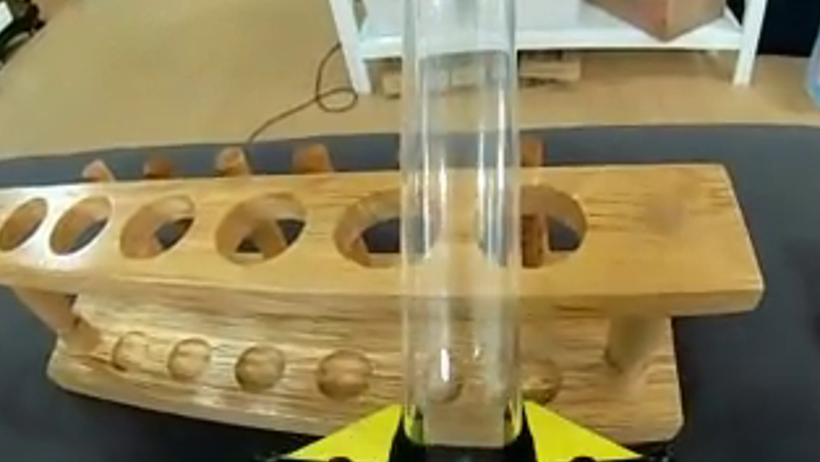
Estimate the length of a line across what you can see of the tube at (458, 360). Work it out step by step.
Actual span ≈ 1.9 cm
Edge pixels: (406, 360), (515, 360)
Apparent span = 515 - 406 = 109 px
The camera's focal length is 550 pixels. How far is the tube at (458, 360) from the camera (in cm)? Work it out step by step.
Distance from the camera = focal length · actual span / apparent span = 550 · 1.9 / 109 = 9.6 cm
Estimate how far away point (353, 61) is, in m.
1.52
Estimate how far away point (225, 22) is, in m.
2.09
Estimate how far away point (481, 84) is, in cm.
9.9
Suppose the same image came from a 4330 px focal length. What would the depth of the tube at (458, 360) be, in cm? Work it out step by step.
Distance from the camera = focal length · actual span / apparent span = 4330 · 1.9 / 109 = 75.5 cm
